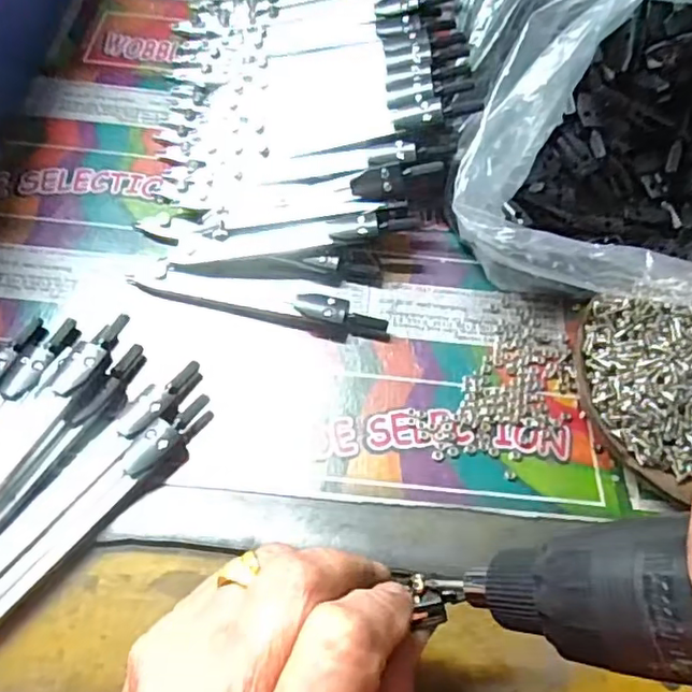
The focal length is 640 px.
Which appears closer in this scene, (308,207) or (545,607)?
(545,607)

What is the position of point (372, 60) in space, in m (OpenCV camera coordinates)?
(0.013, -0.141, 0.316)

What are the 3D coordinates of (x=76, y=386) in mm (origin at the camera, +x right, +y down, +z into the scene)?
(-101, 15, 241)

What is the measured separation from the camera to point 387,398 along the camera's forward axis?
263 mm

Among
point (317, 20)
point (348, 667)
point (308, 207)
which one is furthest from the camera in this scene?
point (317, 20)

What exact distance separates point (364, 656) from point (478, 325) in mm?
171

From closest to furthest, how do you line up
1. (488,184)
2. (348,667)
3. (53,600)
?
(348,667) → (53,600) → (488,184)

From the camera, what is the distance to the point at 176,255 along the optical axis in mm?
288

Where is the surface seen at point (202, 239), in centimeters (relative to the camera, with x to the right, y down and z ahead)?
(-6.5, -4.8, 29.0)

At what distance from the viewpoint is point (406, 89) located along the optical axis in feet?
0.979

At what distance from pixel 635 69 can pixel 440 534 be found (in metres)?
0.252

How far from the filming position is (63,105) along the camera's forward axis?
337 mm

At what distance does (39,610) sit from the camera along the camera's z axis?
0.215 meters

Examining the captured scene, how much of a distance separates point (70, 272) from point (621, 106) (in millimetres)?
280

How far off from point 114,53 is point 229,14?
2.72 inches

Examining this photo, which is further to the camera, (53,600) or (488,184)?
(488,184)

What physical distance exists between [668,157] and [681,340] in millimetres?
118

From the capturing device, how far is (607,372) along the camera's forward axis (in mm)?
254

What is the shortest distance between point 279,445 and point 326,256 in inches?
3.48

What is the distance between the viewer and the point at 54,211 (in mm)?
305

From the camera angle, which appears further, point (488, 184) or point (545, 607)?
point (488, 184)

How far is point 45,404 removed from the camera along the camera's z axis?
240 millimetres

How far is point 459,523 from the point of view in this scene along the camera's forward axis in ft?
0.765
